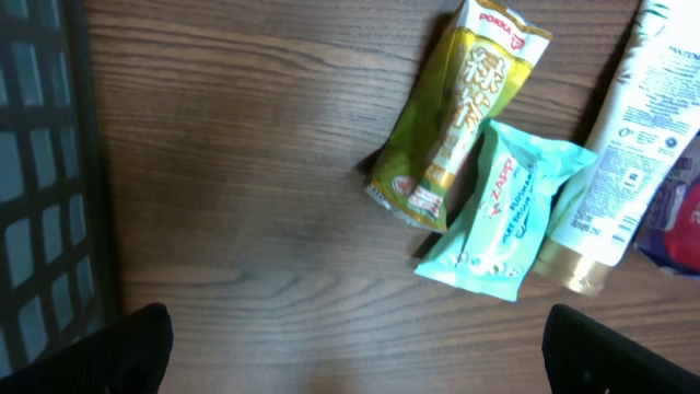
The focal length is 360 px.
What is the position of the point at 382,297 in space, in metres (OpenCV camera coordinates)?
(0.024, 0.076, 0.275)

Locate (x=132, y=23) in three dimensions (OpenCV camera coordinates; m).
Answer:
(-0.133, -0.107, 0.214)

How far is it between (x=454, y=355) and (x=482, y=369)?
3.1 cm

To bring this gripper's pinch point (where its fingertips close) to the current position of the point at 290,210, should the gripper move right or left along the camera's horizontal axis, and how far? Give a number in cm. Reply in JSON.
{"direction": "left", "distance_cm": 4.2}

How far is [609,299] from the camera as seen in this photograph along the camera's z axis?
0.971 feet

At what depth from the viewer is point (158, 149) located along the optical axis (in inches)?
9.17

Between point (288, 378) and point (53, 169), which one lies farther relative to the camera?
point (288, 378)

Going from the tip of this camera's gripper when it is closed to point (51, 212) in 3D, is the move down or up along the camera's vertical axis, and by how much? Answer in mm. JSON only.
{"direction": "up", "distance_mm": 27}

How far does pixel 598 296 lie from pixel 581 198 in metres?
0.115

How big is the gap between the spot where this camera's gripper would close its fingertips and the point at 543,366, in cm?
5.0

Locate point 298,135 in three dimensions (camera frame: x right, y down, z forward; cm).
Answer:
(-3.6, -4.3, 23.9)

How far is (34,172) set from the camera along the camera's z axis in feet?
0.499

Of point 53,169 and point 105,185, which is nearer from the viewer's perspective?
point 53,169

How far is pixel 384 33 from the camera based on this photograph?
0.229m

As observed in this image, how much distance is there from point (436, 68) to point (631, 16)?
153mm

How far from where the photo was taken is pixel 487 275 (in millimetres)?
255

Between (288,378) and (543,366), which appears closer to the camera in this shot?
(543,366)

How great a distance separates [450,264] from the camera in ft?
0.805

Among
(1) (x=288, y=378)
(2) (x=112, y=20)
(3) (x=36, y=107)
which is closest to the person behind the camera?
(3) (x=36, y=107)

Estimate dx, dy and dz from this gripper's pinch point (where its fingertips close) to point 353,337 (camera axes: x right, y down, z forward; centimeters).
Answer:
(0.3, 7.6, 18.6)

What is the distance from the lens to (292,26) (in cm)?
22.3

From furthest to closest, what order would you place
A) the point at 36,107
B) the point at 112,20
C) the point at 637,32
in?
the point at 637,32
the point at 112,20
the point at 36,107

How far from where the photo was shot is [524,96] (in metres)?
0.248

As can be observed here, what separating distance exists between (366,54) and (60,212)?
19.2cm

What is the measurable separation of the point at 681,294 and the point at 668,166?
154 millimetres

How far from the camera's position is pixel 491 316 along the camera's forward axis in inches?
11.36

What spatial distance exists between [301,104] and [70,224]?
0.475 ft
